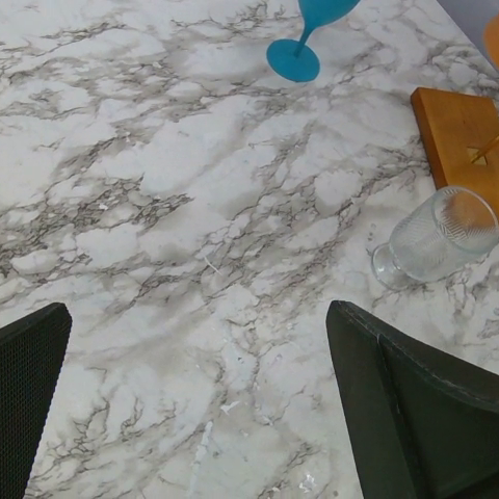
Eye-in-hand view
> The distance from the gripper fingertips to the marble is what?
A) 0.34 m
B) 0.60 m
A
